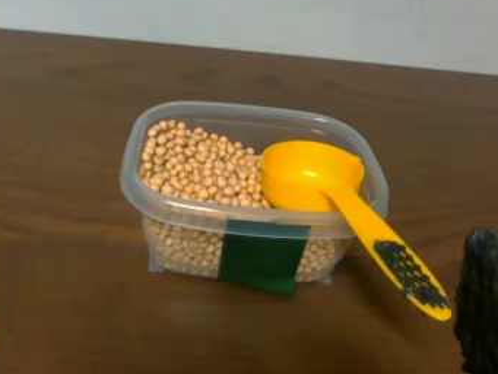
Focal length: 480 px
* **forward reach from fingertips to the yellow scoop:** 0.187 metres
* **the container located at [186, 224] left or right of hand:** Left
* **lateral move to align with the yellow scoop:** 0.062 metres right
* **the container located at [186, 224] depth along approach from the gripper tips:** 0.137 metres
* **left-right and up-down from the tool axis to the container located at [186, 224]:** 0.015 metres left and 0.085 metres down
